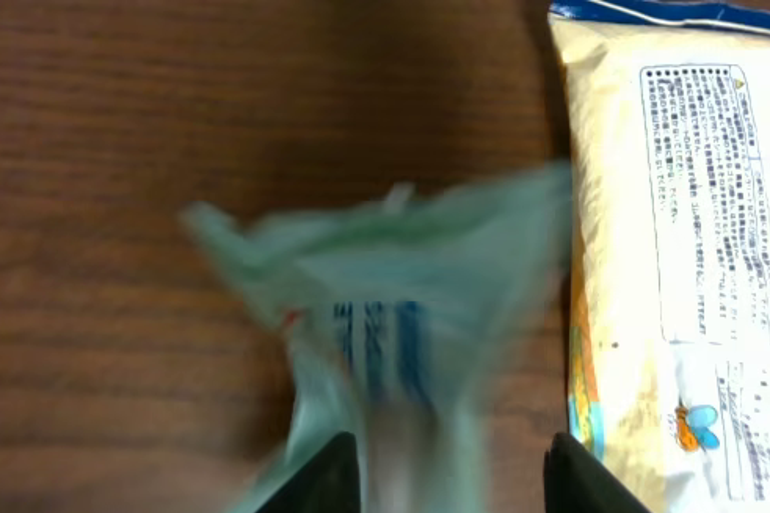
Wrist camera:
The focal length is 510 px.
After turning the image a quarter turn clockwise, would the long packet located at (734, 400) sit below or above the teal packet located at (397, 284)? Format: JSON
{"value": "below"}
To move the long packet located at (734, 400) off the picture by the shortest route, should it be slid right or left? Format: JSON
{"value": "right"}
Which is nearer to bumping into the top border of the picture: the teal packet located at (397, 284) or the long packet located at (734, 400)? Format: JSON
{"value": "the teal packet"}
